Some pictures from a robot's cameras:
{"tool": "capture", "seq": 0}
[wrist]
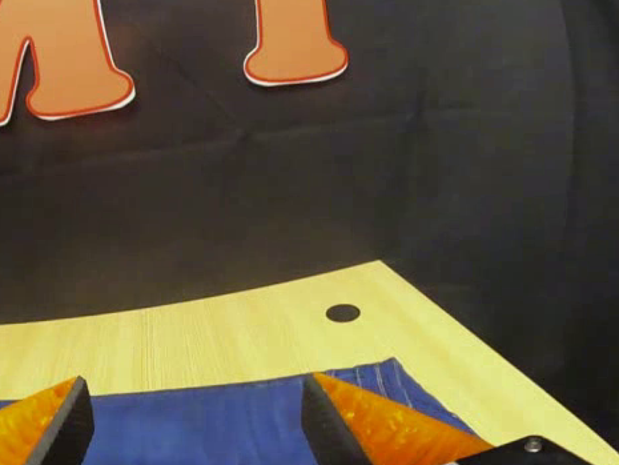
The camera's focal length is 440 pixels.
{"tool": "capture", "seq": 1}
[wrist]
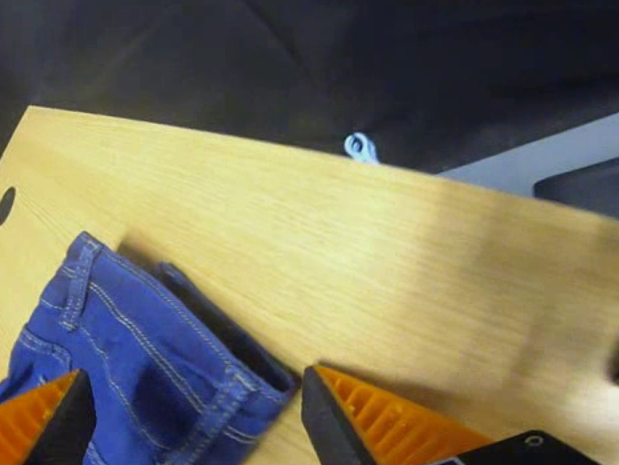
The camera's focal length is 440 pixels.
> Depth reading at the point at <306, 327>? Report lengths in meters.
About 0.173 m.
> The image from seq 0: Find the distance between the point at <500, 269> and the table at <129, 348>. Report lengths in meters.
About 0.606 m.
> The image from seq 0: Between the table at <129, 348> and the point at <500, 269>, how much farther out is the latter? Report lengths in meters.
About 0.139 m.
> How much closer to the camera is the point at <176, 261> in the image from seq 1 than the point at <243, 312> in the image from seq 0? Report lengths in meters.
0.416 m.
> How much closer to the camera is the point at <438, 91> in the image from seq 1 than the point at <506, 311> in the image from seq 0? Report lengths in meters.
0.097 m.
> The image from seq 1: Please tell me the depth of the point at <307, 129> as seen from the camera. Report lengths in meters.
About 0.728 m.
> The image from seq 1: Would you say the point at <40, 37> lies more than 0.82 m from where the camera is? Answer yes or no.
No.
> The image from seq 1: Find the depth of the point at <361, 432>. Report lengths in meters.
About 0.106 m.
